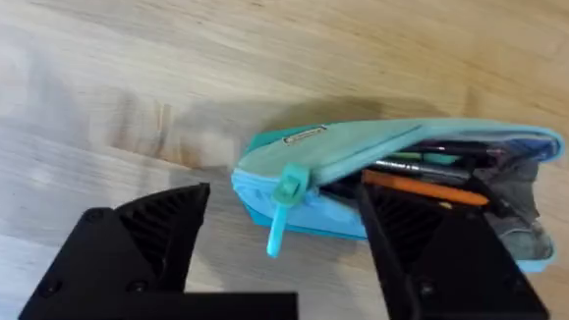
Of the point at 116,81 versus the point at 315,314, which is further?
the point at 315,314

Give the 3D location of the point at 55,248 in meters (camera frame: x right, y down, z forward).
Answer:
(-0.186, 0.072, 0.289)

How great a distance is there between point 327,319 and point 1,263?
273 millimetres

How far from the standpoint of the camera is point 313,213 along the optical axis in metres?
0.246

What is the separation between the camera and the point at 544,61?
12.97 inches

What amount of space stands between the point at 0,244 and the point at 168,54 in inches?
8.03

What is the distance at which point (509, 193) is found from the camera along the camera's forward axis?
0.295 metres

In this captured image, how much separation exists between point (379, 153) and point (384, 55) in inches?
5.21

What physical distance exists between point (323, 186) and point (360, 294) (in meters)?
0.137

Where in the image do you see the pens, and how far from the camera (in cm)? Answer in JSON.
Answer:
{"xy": [441, 170], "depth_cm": 28.7}

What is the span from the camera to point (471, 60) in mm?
321

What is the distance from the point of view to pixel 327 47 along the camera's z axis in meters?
0.306

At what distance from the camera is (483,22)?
0.321 metres

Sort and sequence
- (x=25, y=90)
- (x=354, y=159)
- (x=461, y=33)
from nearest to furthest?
(x=354, y=159) < (x=25, y=90) < (x=461, y=33)

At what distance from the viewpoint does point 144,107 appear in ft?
0.957

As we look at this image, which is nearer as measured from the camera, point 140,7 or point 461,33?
point 140,7

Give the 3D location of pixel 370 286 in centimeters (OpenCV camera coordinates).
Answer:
(7.7, 11.2, 32.0)

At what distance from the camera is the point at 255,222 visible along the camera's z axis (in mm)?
305

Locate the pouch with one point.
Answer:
[392, 186]
